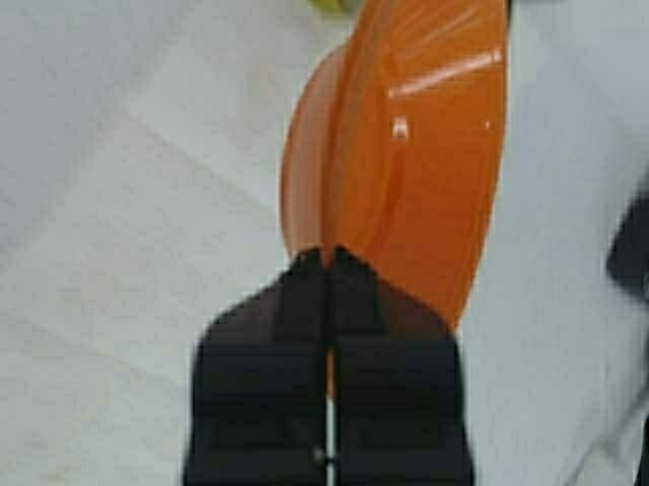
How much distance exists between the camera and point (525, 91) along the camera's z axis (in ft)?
1.90

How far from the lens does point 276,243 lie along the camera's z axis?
0.47 metres

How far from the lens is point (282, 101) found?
1.443 feet

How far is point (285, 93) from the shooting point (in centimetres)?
43.9

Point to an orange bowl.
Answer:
(426, 151)

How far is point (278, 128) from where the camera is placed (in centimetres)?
44.3

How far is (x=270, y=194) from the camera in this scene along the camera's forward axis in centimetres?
45.1
